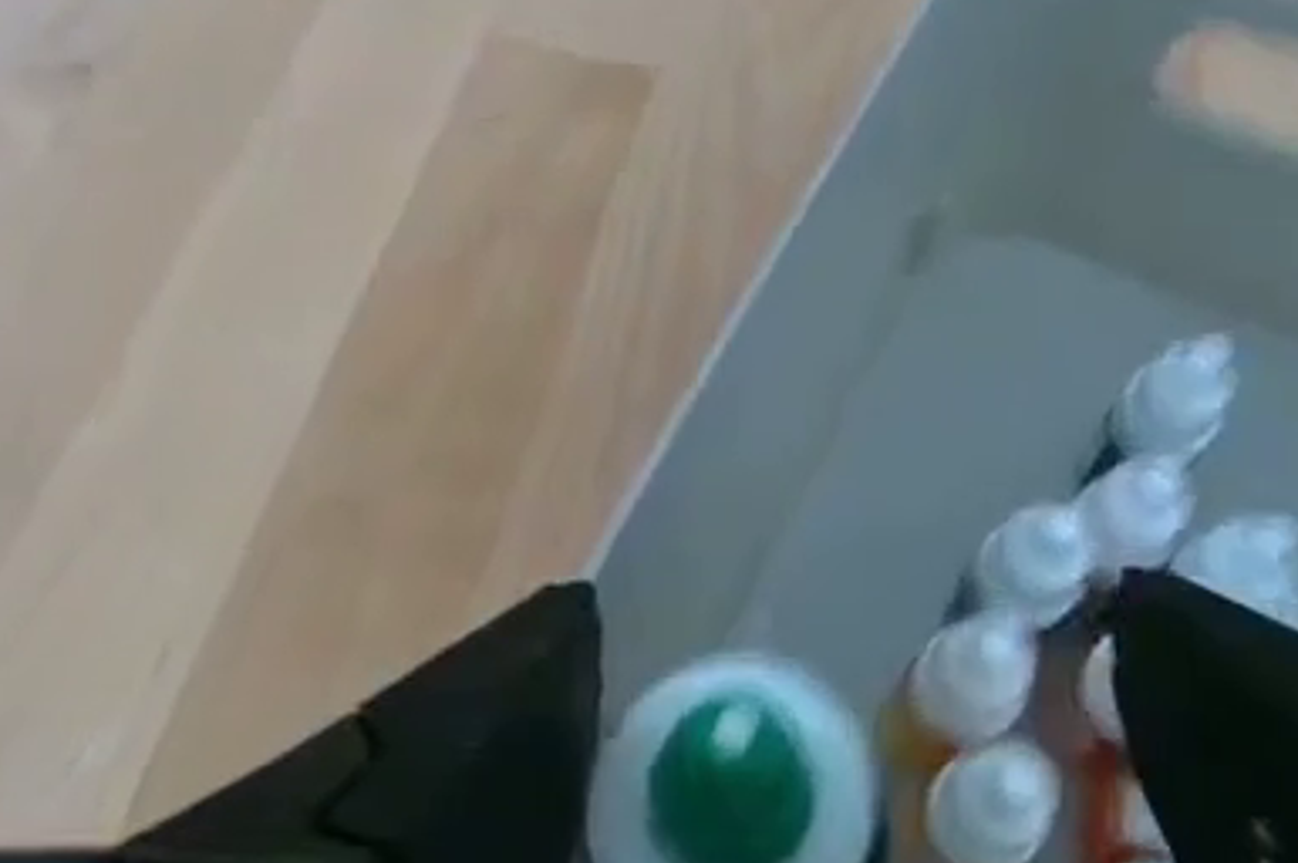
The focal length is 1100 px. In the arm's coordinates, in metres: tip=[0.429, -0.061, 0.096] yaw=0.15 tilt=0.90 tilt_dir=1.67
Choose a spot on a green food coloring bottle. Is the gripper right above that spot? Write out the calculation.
Green food coloring bottle: at (736, 800)
Where the gripper would land: (775, 809)
Gap right in the image: about -0.011 m
Gap up in the image: about -0.019 m
Image right, in the arm's axes = (cos(yaw), sin(yaw)) = (cos(0.15), sin(0.15)) = (0.989, 0.149)
Image up, in the arm's axes = (-sin(yaw), cos(yaw)) = (-0.149, 0.989)
Move = gap right * image right + gap up * image up = -0.011 * (0.989, 0.149) + (-0.019) * (-0.149, 0.989) = (-0.008, -0.020) m
Goal = tip + move = (0.429, -0.061) + (-0.008, -0.020) = (0.421, -0.081) m
Length of the move = sqrt((-0.008)^2 + (-0.020)^2) = 0.022 m
Lined up (within 0.02 m)? 0.022 >= 0.02, so no
